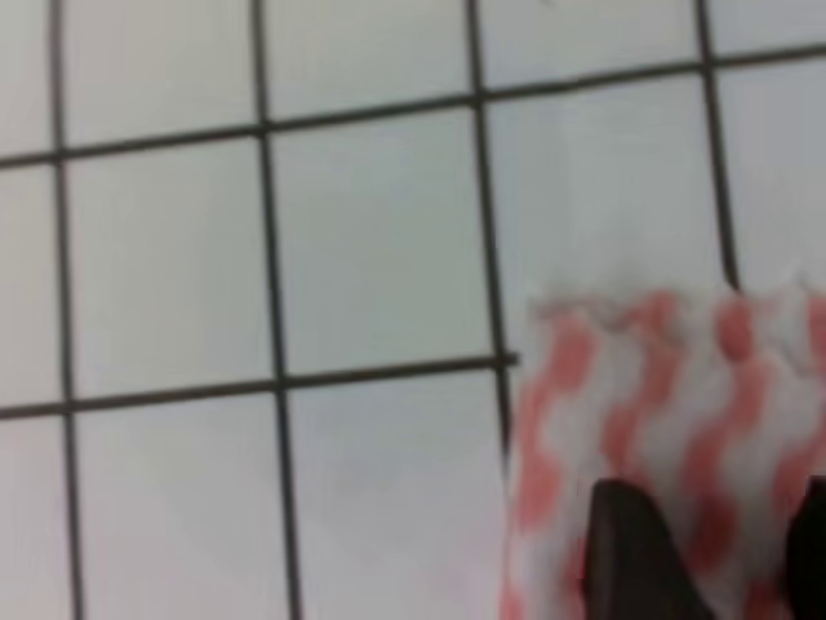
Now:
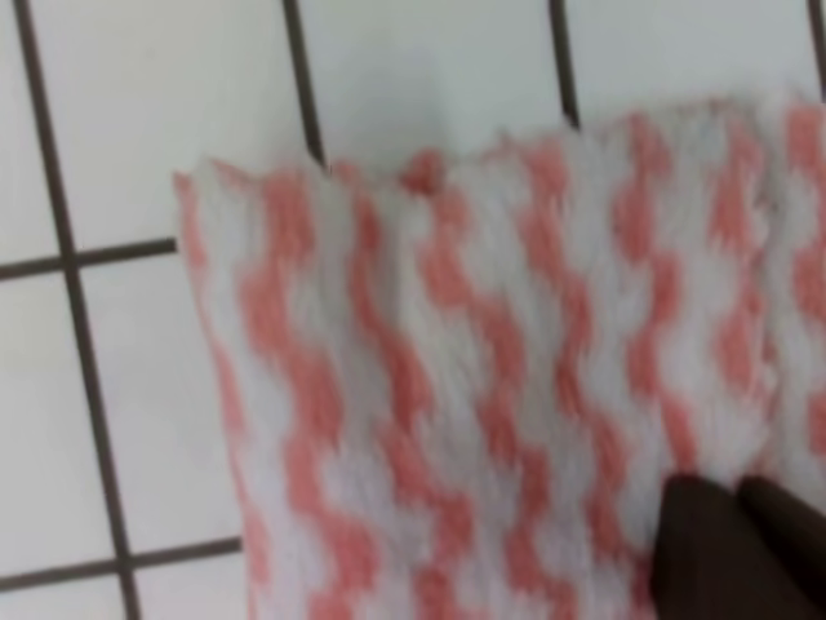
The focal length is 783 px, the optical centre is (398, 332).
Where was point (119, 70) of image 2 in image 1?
[339, 225]
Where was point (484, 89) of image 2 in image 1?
[653, 251]
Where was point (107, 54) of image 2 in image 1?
[331, 212]
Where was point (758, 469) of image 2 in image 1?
out of view
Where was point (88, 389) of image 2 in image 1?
[287, 491]
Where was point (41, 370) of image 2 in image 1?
[251, 471]
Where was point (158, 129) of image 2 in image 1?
[366, 274]
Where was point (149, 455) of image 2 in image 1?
[333, 555]
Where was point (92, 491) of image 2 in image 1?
[282, 582]
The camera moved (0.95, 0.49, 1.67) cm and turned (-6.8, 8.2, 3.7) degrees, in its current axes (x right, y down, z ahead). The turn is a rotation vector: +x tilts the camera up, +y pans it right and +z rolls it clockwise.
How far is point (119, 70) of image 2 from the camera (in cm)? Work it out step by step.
In image 1: (339, 225)
Lens distortion: small
Corrected for the turn = (339, 225) rotated by (6.8, -8.2, -3.7) degrees = (211, 133)
Parallax in x = 211 - 119 = 92 px
Pixels from centre = 211 - 398 = -187 px
Depth = (focal length * move right - pixels from centre * move ahead) / parallax = (783 * 0.95 - (-187) * 1.67) / 92 = (743.85 - (-312.29)) / 92 = 1056.14 / 92 = 11.5 cm
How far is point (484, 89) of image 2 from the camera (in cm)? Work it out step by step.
In image 1: (653, 251)
Lens distortion: small
Corrected for the turn = (653, 251) rotated by (6.8, -8.2, -3.7) degrees = (529, 147)
Parallax in y = 147 - 89 = 58 px
Pixels from centre = 147 - 332 = -185 px
Depth = (focal length * move down - pixels from centre * move ahead) / parallax = (783 * 0.49 - (-185) * 1.67) / 58 = (383.67 - (-308.95)) / 58 = 692.62 / 58 = 11.9 cm
